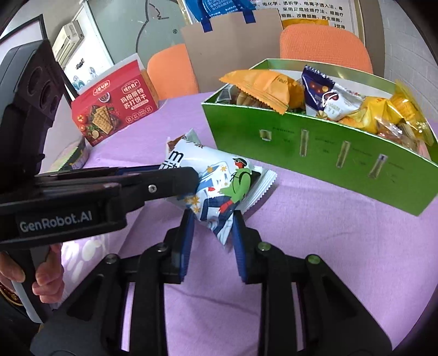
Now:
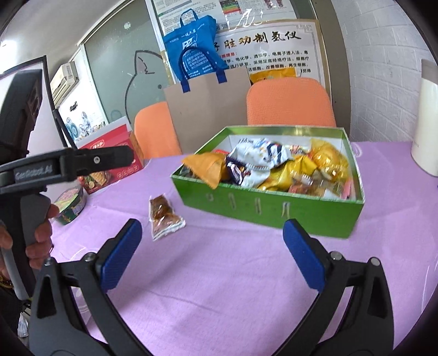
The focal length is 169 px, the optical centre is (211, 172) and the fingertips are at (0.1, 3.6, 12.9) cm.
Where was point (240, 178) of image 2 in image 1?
[323, 102]
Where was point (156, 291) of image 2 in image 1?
[181, 287]
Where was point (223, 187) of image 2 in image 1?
[295, 116]
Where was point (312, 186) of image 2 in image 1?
[400, 139]
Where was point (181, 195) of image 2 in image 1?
[214, 135]
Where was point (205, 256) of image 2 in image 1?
[259, 228]
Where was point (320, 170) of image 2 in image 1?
[403, 122]
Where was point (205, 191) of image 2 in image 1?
[258, 125]
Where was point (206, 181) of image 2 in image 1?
[266, 104]
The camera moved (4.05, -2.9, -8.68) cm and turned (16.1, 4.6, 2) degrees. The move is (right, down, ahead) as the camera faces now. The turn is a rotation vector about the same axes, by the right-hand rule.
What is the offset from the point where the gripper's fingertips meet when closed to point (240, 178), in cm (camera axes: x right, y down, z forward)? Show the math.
Match in image 1: (323, 102)
Lens distortion: too large to triangulate
Estimated depth ≈ 21.4 cm
Right of the camera = (x − centre x) × depth / focal length = (240 − 211) × 21.4 / 169 = 3.7 cm
Down from the camera = (y − centre y) × depth / focal length = (178 − 172) × 21.4 / 169 = 0.8 cm
Offset = (right, down, depth) − fingertips = (3.7, 0.8, 21.4) − (0.1, 3.6, 12.9) = (3.6, -2.8, 8.5) cm
If I closed now, would that point be between the fingertips? no
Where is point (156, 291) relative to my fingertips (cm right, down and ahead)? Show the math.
Match in image 1: (181, 287)
Lens distortion: too large to triangulate
Estimated depth ≈ 16.9 cm
Right of the camera ≈ -7.1 cm
Down from the camera ≈ 15.4 cm
Offset = (right, down, depth) − fingertips = (-7.1, 15.4, 16.9) − (0.1, 3.6, 12.9) = (-7.2, 11.8, 4.0) cm
If I closed now, would that point be between the fingertips? no
